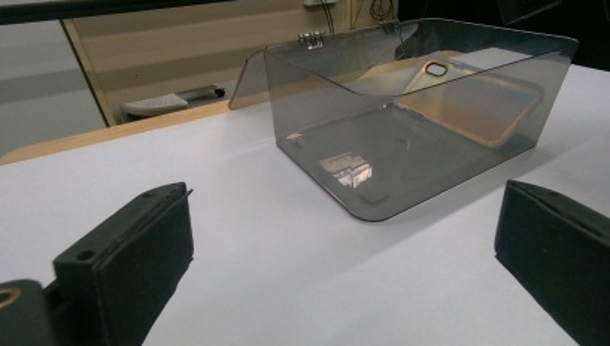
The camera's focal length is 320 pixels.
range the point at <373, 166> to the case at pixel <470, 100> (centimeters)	8
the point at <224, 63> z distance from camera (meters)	1.41
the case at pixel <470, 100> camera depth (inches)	9
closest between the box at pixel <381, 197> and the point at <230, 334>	point at <230, 334>
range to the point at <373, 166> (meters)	0.21
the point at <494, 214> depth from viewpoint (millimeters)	241
